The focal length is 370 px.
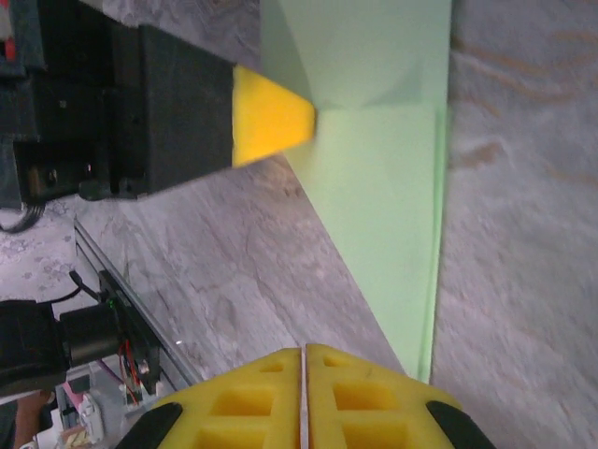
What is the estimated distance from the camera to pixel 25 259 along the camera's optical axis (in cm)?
62.0

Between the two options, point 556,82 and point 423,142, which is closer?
point 556,82

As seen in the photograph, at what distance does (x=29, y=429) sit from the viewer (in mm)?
1188

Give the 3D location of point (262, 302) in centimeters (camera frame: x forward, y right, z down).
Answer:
(20.5, -2.1, 4.3)

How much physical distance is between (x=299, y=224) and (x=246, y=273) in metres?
0.060

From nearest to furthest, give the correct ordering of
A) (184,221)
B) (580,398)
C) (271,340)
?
(580,398) < (271,340) < (184,221)

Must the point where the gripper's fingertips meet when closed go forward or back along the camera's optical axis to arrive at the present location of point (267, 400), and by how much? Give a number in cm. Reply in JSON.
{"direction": "back", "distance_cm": 2.5}

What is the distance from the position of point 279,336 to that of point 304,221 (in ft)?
0.224

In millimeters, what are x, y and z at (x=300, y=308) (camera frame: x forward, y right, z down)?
(178, 0, 41)

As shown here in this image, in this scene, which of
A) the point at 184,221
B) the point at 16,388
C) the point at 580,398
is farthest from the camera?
the point at 16,388

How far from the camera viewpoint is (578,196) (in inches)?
3.45

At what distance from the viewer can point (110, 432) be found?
64.4 centimetres

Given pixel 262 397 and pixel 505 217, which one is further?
pixel 505 217

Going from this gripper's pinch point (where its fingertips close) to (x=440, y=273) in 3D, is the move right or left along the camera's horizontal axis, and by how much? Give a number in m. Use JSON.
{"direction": "right", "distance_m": 0.045}

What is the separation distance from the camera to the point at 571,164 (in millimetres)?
88

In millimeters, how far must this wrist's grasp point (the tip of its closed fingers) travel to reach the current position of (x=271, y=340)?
114

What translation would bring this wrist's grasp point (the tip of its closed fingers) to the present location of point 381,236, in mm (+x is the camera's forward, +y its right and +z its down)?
(42, 29, -31)

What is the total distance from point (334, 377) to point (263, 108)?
3.80 inches

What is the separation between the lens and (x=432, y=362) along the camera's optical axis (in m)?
0.125

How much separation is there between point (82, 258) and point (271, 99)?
2.070 feet

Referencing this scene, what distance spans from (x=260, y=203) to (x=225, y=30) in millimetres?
96

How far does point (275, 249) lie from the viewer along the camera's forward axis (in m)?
0.188

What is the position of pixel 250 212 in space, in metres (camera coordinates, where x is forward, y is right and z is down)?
(0.201, -0.027, -0.007)

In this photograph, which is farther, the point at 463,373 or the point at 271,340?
the point at 271,340

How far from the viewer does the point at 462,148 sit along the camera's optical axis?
0.108 meters

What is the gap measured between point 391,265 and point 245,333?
0.124m

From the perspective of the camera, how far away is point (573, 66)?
0.085 meters
